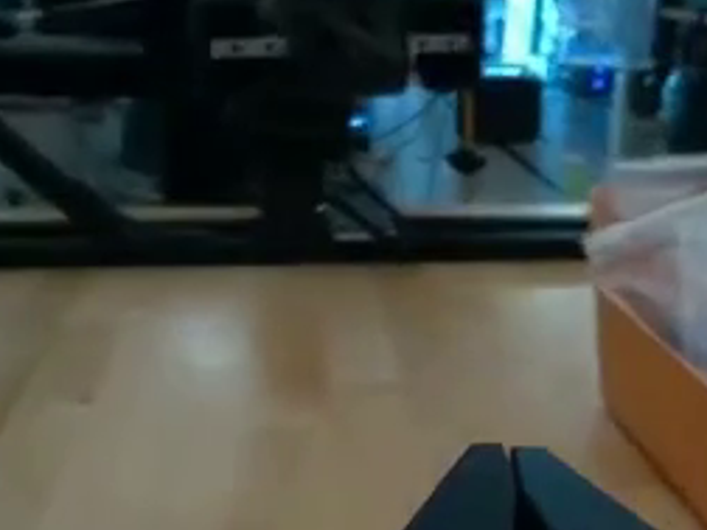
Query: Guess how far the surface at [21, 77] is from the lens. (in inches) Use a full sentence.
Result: Seen from the camera, the surface at [21, 77] lies at a depth of 44.4 in.
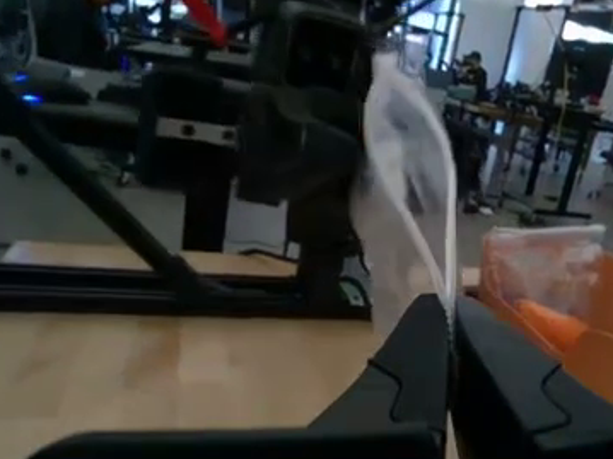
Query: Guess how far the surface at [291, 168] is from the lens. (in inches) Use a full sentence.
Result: Seen from the camera, the surface at [291, 168] lies at a depth of 10.9 in.
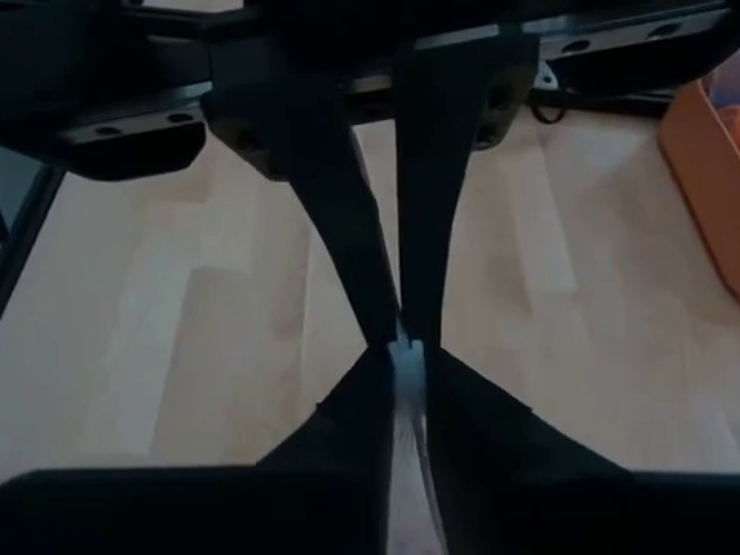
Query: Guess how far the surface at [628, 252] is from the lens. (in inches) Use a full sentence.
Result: Seen from the camera, the surface at [628, 252] lies at a depth of 17.0 in.
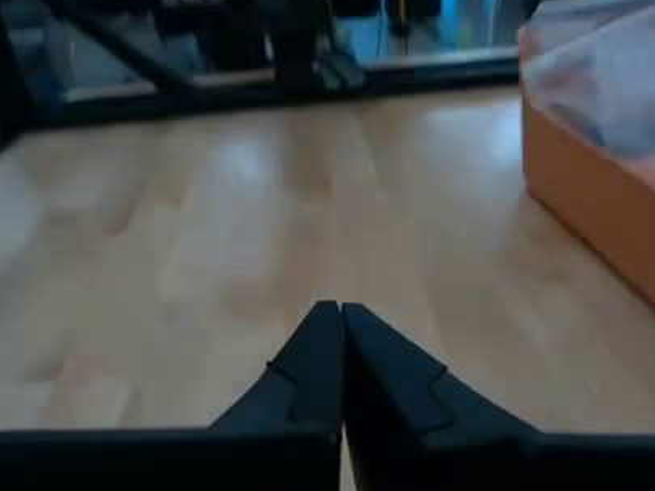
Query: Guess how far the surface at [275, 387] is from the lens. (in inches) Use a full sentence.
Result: Seen from the camera, the surface at [275, 387] lies at a depth of 2.7 in.
